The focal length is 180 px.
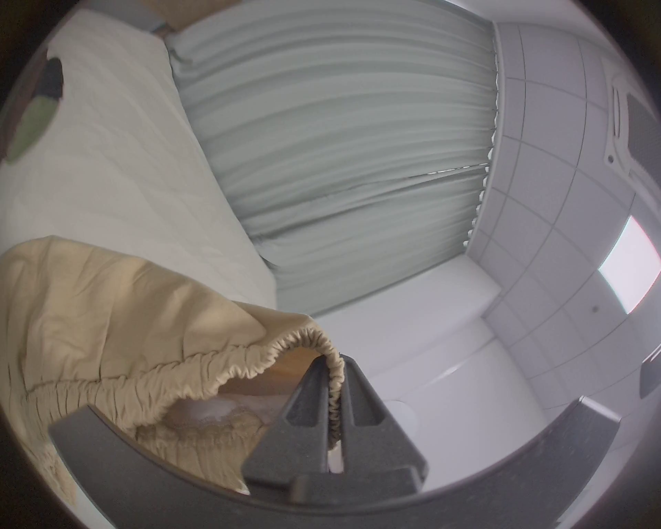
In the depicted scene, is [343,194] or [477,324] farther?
[477,324]

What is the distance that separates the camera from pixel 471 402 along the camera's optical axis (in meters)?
1.57

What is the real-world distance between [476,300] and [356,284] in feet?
5.25

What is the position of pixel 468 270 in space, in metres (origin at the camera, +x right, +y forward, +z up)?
(1.953, 2.146, -0.083)

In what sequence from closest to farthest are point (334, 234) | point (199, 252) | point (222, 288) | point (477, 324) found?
point (199, 252), point (222, 288), point (334, 234), point (477, 324)

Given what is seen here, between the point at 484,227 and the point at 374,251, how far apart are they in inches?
64.10

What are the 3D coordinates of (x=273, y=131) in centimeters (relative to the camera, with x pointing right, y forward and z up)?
(-33.5, 87.2, 78.6)

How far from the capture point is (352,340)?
1874mm

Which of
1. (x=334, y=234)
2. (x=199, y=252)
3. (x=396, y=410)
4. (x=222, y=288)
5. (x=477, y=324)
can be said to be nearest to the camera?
(x=199, y=252)

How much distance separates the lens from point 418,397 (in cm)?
177.4

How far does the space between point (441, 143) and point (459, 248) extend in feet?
5.30

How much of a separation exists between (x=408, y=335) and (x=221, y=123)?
243.0 cm

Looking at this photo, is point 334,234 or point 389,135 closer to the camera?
point 389,135

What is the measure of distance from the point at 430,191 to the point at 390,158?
54.3 centimetres

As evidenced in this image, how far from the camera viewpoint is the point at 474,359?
190.2cm

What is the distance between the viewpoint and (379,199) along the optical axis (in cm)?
133.9

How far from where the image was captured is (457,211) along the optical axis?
1.71 meters

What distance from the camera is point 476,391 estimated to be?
1.64 meters

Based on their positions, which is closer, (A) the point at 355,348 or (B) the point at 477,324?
(A) the point at 355,348

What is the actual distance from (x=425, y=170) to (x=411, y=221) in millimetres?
486

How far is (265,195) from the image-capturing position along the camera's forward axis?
113.8 centimetres

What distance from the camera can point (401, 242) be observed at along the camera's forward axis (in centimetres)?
174.6

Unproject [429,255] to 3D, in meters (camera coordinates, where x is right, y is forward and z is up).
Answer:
(1.237, 2.050, 0.115)
